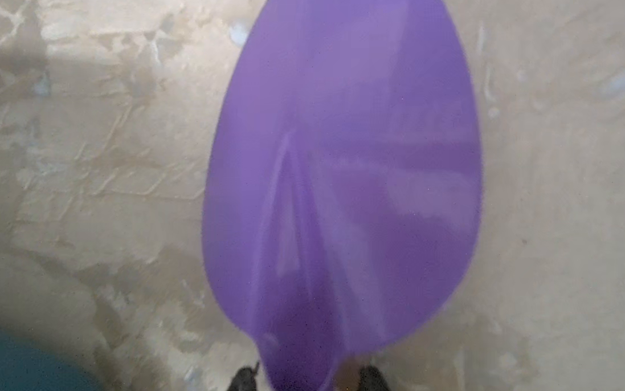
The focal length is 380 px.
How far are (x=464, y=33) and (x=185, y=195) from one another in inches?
3.47

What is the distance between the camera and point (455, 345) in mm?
97

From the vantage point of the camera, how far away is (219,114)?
4.45 inches

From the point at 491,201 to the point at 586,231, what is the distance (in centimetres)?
2.1

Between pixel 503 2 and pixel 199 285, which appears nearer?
pixel 503 2

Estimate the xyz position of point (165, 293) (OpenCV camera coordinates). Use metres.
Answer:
(-0.045, 0.028, 0.118)

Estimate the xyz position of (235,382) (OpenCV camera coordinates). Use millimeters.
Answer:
(-17, 39, 88)

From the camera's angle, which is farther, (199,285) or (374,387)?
(199,285)

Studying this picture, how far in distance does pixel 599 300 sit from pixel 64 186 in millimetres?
156

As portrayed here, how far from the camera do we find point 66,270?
12.8 cm

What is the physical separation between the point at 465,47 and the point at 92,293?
0.430ft

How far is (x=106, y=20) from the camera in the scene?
0.124 metres

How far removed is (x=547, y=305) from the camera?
9.1cm

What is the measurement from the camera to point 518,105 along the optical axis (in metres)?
0.092

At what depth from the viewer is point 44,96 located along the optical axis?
0.131m

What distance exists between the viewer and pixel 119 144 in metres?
0.123
